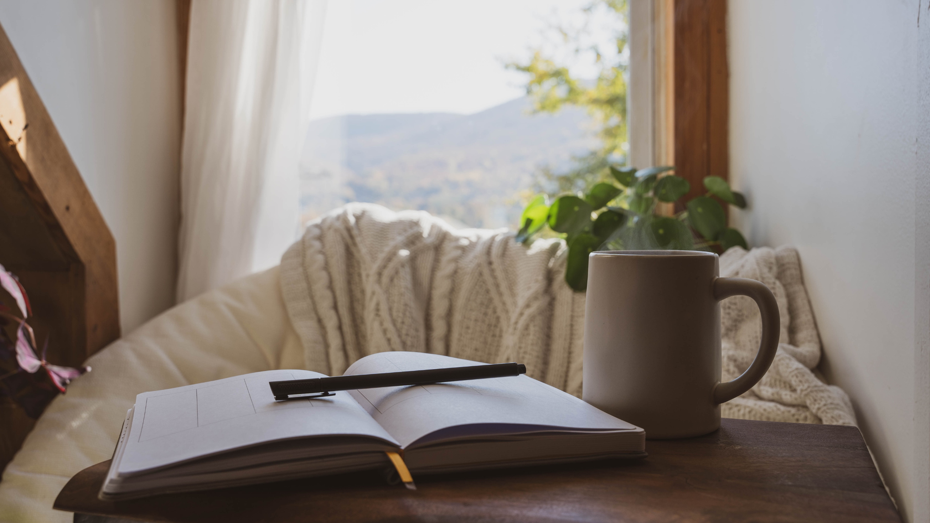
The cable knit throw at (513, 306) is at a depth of 0.86 meters.
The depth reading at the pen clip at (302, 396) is 0.37 meters.
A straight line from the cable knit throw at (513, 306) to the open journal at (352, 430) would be 0.56 meters long.
